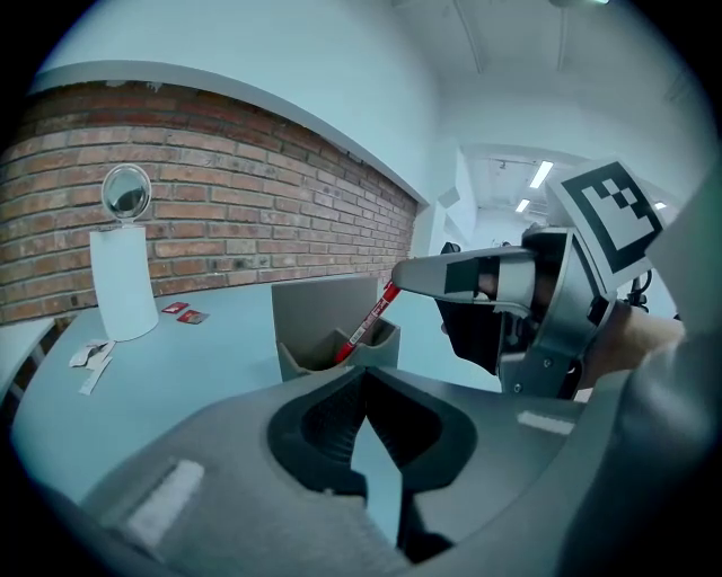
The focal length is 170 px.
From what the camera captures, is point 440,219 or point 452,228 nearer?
point 440,219

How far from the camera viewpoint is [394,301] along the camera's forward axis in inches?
25.31

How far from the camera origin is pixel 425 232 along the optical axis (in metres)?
1.546

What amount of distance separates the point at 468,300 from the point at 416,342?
31.5cm

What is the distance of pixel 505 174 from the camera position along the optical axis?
103.45 inches

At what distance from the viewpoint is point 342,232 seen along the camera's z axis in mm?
892

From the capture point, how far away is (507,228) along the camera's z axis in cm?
419.0

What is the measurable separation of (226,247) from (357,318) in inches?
21.69

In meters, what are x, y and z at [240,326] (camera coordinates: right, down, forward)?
(-0.267, 0.087, 0.325)

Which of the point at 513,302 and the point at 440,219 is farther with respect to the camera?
the point at 440,219

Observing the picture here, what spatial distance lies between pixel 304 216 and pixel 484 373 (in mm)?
806

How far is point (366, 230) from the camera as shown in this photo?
3.426 ft

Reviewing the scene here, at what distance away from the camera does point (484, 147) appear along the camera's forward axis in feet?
3.762

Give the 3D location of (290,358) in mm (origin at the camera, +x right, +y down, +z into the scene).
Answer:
(-65, 65, 141)

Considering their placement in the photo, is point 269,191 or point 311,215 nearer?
point 269,191

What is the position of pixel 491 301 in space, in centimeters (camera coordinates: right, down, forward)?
(7.7, 0.9, 8.7)

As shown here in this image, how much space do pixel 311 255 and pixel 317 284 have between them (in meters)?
0.647

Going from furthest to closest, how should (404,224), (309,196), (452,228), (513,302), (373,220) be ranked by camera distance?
(452,228)
(404,224)
(373,220)
(309,196)
(513,302)

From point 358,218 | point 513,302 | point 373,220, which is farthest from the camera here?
point 373,220

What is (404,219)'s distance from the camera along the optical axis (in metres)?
1.400

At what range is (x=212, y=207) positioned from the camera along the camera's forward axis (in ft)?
1.351

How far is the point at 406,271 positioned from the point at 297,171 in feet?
2.366

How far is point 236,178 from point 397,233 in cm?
117.9
